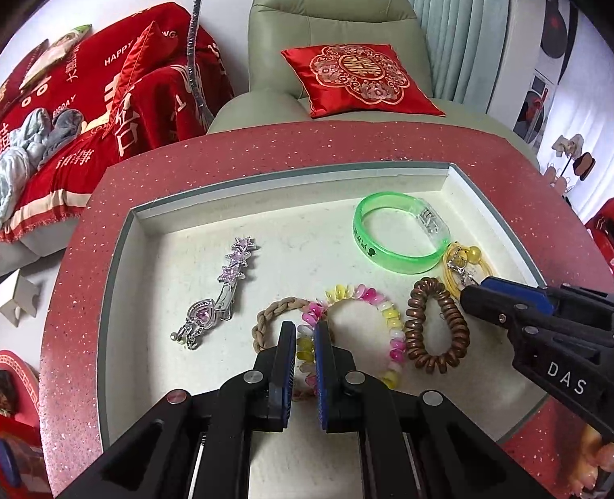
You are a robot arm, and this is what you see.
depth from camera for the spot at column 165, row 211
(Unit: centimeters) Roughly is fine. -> 17 centimeters.
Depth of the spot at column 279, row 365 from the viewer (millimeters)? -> 82 millimeters.
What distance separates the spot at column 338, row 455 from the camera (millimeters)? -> 94 millimeters.
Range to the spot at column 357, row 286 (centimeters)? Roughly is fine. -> 16 centimeters.
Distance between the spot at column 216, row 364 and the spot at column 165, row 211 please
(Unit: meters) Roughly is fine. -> 0.12 meters.
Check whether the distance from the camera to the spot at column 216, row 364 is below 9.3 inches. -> Yes.
